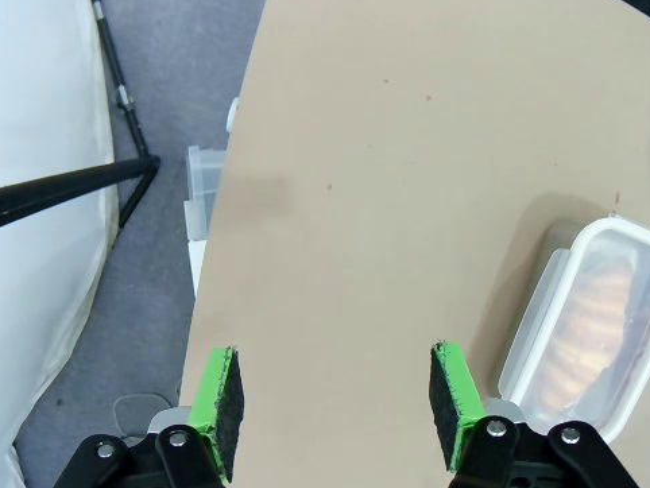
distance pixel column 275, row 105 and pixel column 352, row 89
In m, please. Best guess: 0.057 meters.
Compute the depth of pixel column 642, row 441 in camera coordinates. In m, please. I'd estimate 0.433 meters.
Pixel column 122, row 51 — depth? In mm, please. Around 1292 millimeters.
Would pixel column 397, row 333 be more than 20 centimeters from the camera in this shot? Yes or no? yes
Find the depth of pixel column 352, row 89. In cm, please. Roughly 34.1 centimeters.
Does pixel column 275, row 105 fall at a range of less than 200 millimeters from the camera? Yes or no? no
